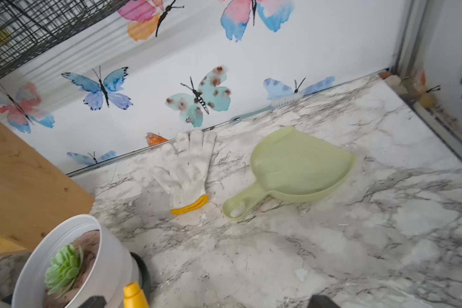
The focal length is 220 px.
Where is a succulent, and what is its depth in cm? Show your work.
Position in the image: (62, 273)
Opposite edges: (50, 265), (77, 276)
Span in pixels = sqrt((77 - 50)^2 + (276 - 265)^2) = 29 px
Real span: about 3.7 cm
Depth = focal length * real span / span in pixels = 220 * 3.7 / 29 = 28.1 cm
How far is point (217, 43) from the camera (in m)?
0.409
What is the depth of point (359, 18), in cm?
36.5
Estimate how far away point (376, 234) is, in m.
0.262
